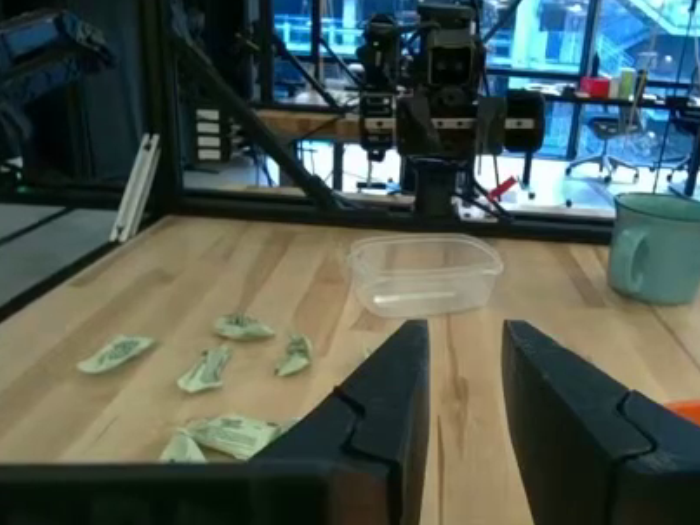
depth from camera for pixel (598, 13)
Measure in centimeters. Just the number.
373.5
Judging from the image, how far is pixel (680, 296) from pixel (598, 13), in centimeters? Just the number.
390.8
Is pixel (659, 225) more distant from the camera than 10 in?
yes
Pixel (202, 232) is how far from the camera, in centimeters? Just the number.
73.8
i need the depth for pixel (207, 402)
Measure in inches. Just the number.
15.8
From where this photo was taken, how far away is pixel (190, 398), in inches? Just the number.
15.9
